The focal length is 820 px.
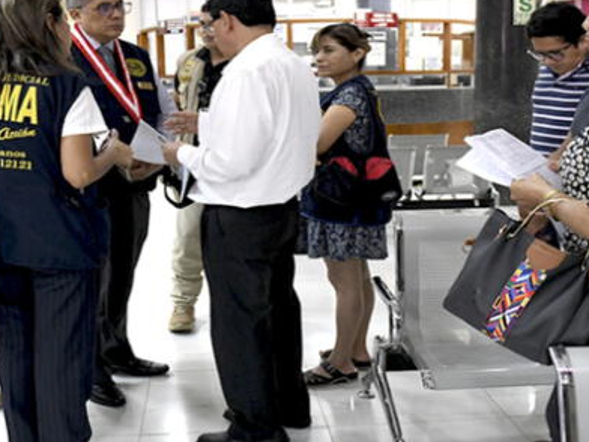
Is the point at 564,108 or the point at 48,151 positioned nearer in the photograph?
the point at 48,151

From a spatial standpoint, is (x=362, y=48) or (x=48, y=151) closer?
(x=48, y=151)

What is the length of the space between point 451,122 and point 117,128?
22.4 ft

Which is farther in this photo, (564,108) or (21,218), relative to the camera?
(564,108)

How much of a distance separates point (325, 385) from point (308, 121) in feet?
4.14

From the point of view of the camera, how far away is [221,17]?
2.49m

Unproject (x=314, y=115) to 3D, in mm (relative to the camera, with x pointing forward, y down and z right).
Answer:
(2536, -328, 63)

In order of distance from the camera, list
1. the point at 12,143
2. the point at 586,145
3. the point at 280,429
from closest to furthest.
1. the point at 586,145
2. the point at 12,143
3. the point at 280,429

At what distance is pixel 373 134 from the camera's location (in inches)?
122

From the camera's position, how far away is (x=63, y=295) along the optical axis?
2.28 meters

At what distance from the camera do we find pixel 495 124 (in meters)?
6.78

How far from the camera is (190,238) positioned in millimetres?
4166

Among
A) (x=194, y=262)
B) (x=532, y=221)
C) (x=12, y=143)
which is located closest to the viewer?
(x=532, y=221)

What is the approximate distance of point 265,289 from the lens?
257cm

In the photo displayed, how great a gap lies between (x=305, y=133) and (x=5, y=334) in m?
1.06

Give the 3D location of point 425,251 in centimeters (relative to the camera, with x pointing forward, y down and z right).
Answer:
(274, 10, 44)

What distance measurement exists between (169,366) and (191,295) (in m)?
0.68

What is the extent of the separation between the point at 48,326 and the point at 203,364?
1419mm

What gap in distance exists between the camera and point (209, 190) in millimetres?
2485

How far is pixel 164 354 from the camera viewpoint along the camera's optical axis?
3.79 meters

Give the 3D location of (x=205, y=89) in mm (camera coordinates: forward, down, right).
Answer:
(3775, -606, -412)

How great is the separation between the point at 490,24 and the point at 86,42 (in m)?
4.44

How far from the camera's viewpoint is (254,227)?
2.48 metres
